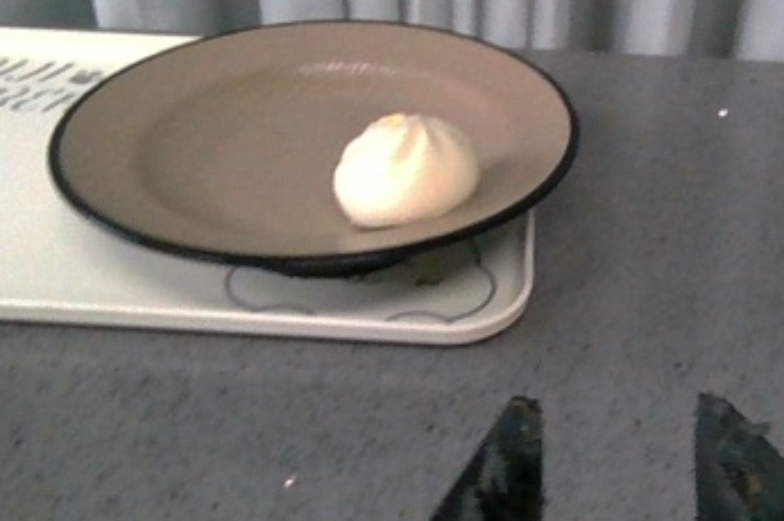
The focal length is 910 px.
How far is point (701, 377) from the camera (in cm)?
34.8
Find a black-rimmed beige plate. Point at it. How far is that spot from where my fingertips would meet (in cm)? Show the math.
Where the fingertips would meet: at (597, 422), depth ≈ 10.0 cm
Black-rimmed beige plate: at (205, 150), depth ≈ 42.6 cm
Ahead = object depth - fingertip depth = 42.6 - 10.0 = 32.6 cm
Right of the fingertips ≈ -16.0 cm
Down from the fingertips ≈ -5.5 cm
Distance = √(ahead² + right² + down²) = √(32.6² + (-16.0)² + (-5.5)²) = 36.7 cm
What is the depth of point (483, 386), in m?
0.337
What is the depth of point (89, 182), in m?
0.357
